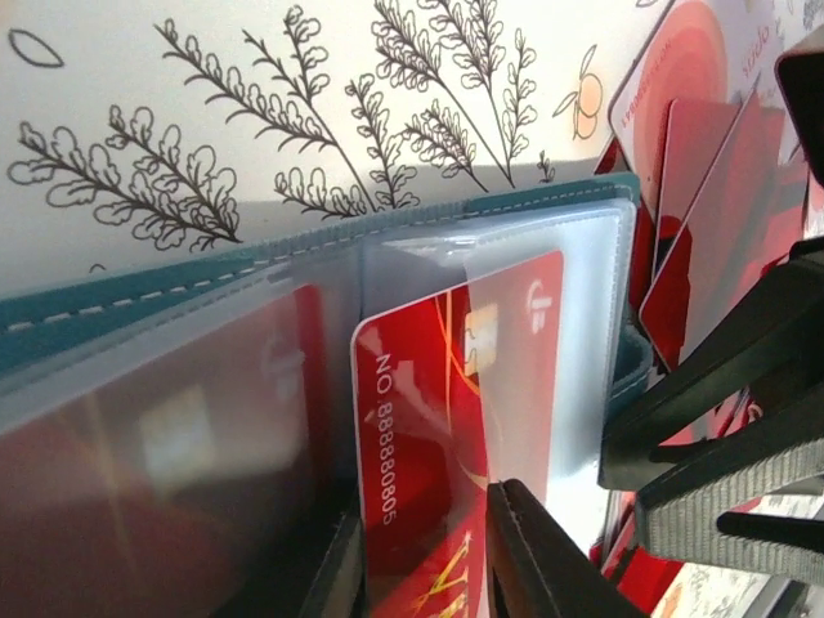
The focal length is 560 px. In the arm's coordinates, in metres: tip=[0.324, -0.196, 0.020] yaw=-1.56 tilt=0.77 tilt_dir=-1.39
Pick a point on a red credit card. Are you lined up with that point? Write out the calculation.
Red credit card: at (453, 354)
Where the gripper would land if lowered straight down: (431, 508)
Gap right in the image ≈ 0.005 m
Gap up in the image ≈ 0.027 m
Image right, in the arm's axes = (cos(yaw), sin(yaw)) = (cos(-1.56), sin(-1.56)) = (0.011, -1.000)
Image up, in the arm's axes = (-sin(yaw), cos(yaw)) = (1.000, 0.011)
Move = gap right × image right + gap up × image up = 0.005 × (0.011, -1.000) + 0.027 × (1.000, 0.011) = (0.027, -0.005) m
Target = tip + move = (0.324, -0.196) + (0.027, -0.005) = (0.351, -0.201) m
Distance to move = √(0.027² + (-0.005)²) = 0.027 m
Lined up (within 0.02 m)? 0.027 ≥ 0.02, so no
